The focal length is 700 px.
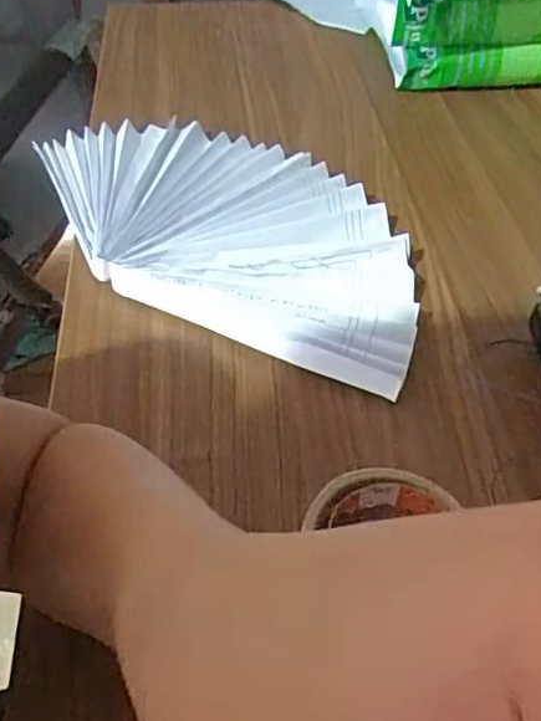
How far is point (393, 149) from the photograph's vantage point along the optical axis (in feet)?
2.11

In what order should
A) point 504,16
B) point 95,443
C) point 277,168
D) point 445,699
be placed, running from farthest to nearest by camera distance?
point 504,16 → point 277,168 → point 95,443 → point 445,699

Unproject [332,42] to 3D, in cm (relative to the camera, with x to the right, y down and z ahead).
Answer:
(7.2, -36.8, 78.8)

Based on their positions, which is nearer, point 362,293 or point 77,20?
point 362,293

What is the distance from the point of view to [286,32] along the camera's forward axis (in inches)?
31.31

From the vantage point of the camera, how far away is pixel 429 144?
63.1 centimetres

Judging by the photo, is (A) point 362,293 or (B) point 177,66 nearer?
(A) point 362,293

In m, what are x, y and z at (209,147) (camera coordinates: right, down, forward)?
(-0.054, -0.189, 0.603)

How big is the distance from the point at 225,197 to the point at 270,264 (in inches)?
3.80

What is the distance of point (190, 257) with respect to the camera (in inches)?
18.78

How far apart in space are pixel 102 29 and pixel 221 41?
198mm

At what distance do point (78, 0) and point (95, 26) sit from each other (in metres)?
0.05

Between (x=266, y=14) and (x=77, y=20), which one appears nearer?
(x=266, y=14)

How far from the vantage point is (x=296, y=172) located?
55.8cm

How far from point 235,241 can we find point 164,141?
18.1 centimetres

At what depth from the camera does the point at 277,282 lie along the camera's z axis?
46.8 centimetres

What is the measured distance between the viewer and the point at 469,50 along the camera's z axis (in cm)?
66.7

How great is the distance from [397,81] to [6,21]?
33.29 inches

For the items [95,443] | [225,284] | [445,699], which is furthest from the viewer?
[225,284]

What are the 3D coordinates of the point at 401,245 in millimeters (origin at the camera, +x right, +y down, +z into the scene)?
(92, -82, 492)

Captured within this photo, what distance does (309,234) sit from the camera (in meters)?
0.50

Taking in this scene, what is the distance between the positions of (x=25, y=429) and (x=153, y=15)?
65.2cm

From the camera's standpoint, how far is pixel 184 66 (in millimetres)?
764
